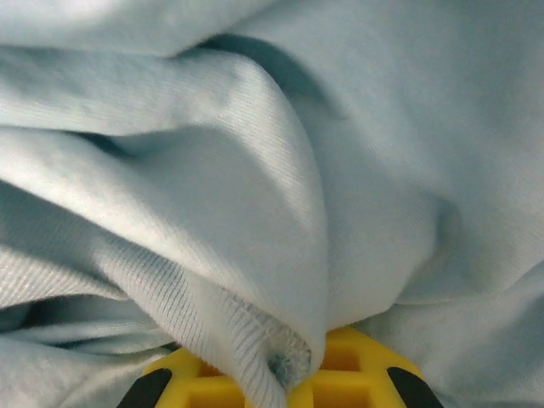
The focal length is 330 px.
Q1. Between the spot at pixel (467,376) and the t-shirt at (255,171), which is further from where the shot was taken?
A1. The spot at pixel (467,376).

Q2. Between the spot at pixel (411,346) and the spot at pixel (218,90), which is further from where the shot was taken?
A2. The spot at pixel (411,346).

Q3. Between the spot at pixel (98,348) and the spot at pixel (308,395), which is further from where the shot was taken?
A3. The spot at pixel (98,348).

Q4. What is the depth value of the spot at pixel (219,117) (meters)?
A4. Approx. 0.067 metres.

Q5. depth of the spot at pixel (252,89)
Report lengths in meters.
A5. Approx. 0.066 metres.

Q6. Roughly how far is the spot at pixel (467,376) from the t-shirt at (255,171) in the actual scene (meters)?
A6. Approx. 0.084 metres.

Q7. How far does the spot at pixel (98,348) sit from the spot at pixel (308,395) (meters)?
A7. Approx. 0.057 metres.

